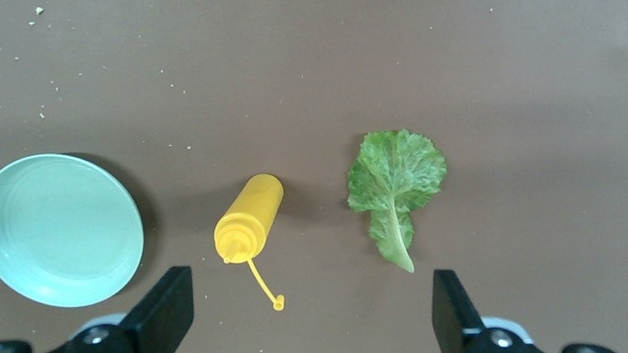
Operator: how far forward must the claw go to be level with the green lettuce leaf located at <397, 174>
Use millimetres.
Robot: 328 mm.
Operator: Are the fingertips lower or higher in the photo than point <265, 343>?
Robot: The fingertips are higher in the photo.
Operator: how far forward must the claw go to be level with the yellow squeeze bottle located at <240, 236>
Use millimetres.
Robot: 195 mm.
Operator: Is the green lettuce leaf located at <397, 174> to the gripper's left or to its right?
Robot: Right, that's it.
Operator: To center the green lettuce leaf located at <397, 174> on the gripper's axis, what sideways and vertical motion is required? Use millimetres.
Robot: Shift 77 mm right and 33 mm down.
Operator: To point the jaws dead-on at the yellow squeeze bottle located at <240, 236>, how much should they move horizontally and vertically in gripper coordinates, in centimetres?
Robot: You'd move 7.9 cm left and 5.8 cm down.
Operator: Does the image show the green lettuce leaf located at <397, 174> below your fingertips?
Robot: No.
